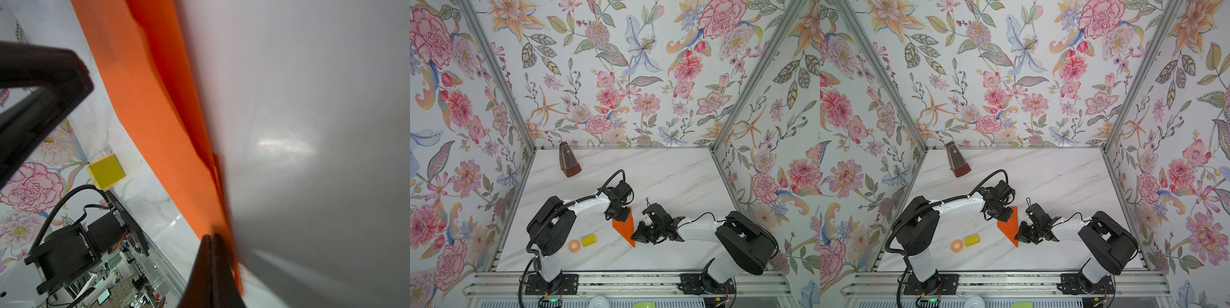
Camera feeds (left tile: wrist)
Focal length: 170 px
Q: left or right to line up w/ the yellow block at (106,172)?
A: left
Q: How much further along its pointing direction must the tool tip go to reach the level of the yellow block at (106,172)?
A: 10.6cm
